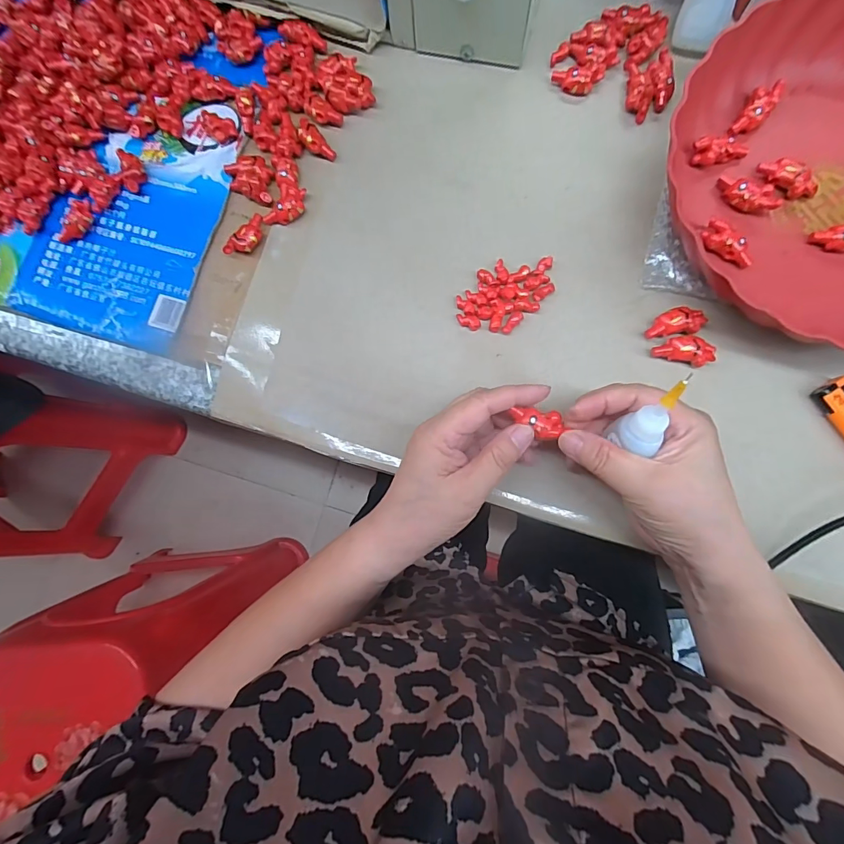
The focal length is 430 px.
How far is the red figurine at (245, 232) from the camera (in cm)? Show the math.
Edge pixels: (261, 216), (224, 254)
True size ≈ 4.0 cm
Size in pixels = √((261 − 224)² + (254 − 216)²) = 53 px
Depth = focal length × true size / size in pixels = 430 × 4.0 / 53 = 32.5 cm
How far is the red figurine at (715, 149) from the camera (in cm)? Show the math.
Edge pixels: (689, 160), (747, 146)
True size ≈ 4.2 cm
Size in pixels = √((747 − 689)² + (160 − 146)²) = 60 px
Depth = focal length × true size / size in pixels = 430 × 4.2 / 60 = 30.1 cm
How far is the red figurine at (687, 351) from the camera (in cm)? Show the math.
Edge pixels: (654, 345), (714, 361)
True size ≈ 4.3 cm
Size in pixels = √((714 − 654)² + (361 − 345)²) = 62 px
Depth = focal length × true size / size in pixels = 430 × 4.3 / 62 = 29.8 cm
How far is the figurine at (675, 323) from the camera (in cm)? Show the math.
Edge pixels: (646, 329), (707, 321)
True size ≈ 4.3 cm
Size in pixels = √((707 − 646)² + (329 − 321)²) = 62 px
Depth = focal length × true size / size in pixels = 430 × 4.3 / 62 = 29.8 cm
